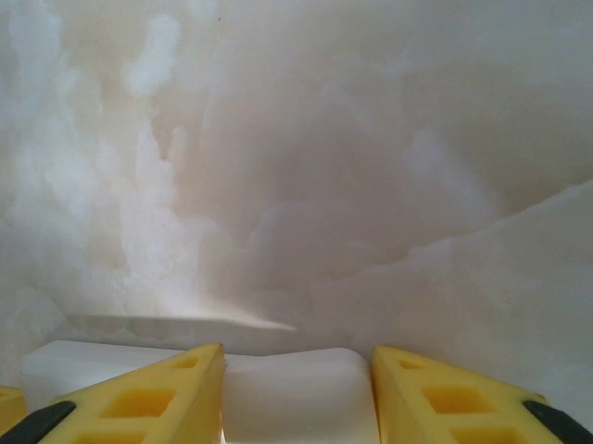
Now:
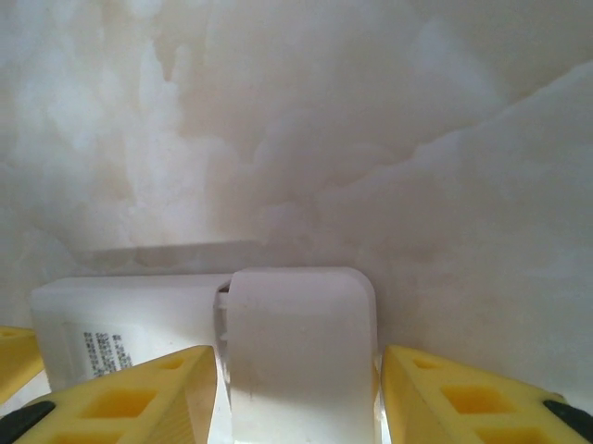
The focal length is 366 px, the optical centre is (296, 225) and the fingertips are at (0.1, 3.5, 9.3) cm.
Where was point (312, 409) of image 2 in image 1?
out of view
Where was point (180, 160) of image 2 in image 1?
[174, 237]
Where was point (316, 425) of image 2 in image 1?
out of view
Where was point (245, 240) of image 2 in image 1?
[237, 321]
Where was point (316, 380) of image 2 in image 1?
out of view
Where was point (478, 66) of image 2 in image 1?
[473, 177]
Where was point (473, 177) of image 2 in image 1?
[466, 283]
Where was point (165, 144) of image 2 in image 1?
[160, 220]
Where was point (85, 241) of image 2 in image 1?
[79, 305]
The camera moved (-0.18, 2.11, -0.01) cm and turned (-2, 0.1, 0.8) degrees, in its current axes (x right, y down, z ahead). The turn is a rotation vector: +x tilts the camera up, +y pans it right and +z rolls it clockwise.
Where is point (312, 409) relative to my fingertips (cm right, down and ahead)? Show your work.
In image 1: out of view, so can't triangulate
Depth ≈ 9.0 cm
Right of the camera = (x - centre x) · depth / focal length = (312 - 296) · 9.0 / 366 = 0.4 cm
Down from the camera = (y - centre y) · depth / focal length = (409 - 225) · 9.0 / 366 = 4.5 cm
From the fingertips = (right, down, depth) - fingertips = (0.4, 4.5, 9.0) - (0.1, 3.5, 9.3) = (0.3, 1.0, -0.3) cm
If I closed now, would that point be between the fingertips? yes
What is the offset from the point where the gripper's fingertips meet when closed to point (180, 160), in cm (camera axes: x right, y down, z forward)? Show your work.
In image 1: (174, 237)
Lens distortion: small
With the camera's turn undone = (174, 237) rotated by (2, -0.1, -0.8) degrees = (173, 226)
Disparity in y = 226 - 160 = 66 px
Pixels from centre = 226 - 225 = 1 px
Depth = (focal length · move down - pixels from centre · move ahead) / disparity = (366 · 2.11 - 1 · (-0.01)) / 66 = (772.26 - (-0.01)) / 66 = 772.27 / 66 = 11.7 cm
Right of the camera = (x - centre x) · depth / focal length = (180 - 296) · 11.7 / 366 = -3.7 cm
Down from the camera = (y - centre y) · depth / focal length = (160 - 225) · 11.7 / 366 = -2.1 cm
From the fingertips = (right, down, depth) - fingertips = (-3.7, -2.1, 11.7) - (0.1, 3.5, 9.3) = (-3.8, -5.6, 2.4) cm
If I closed now, would that point be between the fingertips? no
